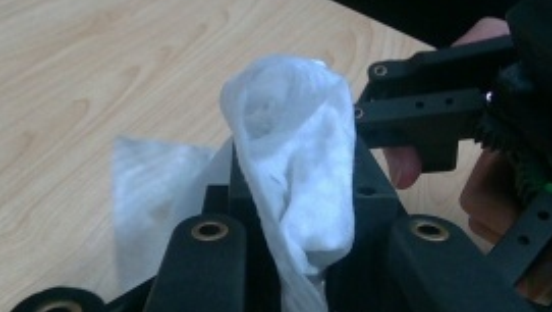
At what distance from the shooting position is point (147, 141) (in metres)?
0.266

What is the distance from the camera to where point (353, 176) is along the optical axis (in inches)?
3.45

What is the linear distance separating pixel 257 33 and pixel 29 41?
179 millimetres

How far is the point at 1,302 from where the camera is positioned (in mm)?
187

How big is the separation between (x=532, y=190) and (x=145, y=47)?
0.907 feet

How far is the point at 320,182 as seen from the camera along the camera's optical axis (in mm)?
80

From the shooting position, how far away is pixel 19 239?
0.682 feet

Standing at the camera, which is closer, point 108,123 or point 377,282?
point 377,282

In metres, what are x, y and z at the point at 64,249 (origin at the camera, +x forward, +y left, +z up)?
(0.210, 0.103, -0.045)

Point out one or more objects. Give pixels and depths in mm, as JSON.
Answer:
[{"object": "crumpled white wipe", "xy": [300, 156], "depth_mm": 82}]

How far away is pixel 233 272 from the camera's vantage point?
64 mm

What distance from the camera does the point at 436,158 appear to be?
188 mm

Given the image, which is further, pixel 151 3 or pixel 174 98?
pixel 151 3

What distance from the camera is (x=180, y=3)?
38.7 centimetres

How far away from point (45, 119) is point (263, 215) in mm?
233

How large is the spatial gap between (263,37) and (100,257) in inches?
9.29

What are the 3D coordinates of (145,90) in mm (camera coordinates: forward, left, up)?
(299, 90, 45)

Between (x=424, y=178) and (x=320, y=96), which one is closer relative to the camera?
(x=320, y=96)
